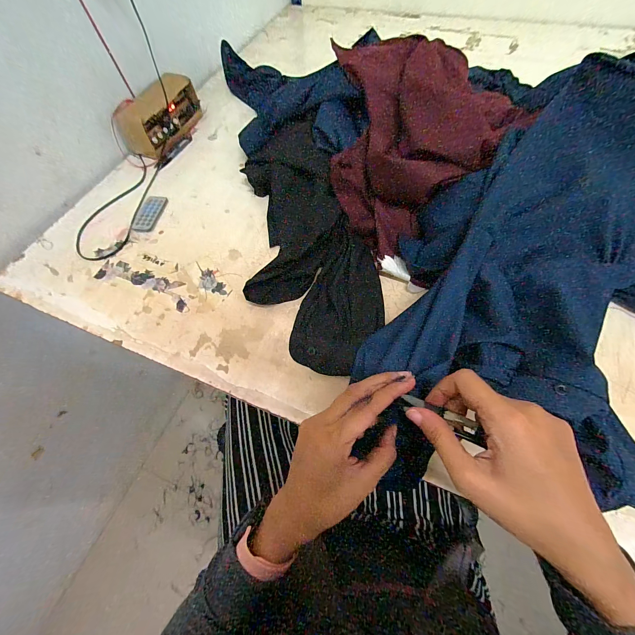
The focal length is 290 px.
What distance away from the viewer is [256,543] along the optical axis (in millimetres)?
252

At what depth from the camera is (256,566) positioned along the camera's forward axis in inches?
9.59

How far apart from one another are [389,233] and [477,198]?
0.12 metres

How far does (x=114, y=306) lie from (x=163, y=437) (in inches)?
30.85

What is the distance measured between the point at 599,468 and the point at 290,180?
0.54 metres

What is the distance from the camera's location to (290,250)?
17.79 inches

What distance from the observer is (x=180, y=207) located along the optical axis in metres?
0.54

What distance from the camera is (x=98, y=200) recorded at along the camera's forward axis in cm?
56.7

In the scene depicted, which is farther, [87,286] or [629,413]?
[87,286]

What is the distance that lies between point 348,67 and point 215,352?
506 mm

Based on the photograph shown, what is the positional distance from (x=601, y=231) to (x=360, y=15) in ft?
3.28

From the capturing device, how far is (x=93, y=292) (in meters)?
0.47

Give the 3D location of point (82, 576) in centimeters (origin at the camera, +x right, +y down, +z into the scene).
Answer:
(-73.6, 81.2, 89.9)

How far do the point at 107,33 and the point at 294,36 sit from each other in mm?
550

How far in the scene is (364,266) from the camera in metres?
0.44

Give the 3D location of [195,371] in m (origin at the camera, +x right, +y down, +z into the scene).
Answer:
(-0.170, 0.075, 0.400)

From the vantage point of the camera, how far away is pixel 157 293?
0.46 m

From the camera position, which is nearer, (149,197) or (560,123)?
(560,123)

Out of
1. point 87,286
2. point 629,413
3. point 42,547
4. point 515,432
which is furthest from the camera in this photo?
point 42,547

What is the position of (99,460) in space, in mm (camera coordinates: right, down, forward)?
(-672, 440, 883)

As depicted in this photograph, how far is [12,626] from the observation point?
79.3cm

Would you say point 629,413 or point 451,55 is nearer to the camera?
point 629,413

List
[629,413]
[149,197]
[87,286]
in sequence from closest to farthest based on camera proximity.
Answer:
[629,413]
[87,286]
[149,197]
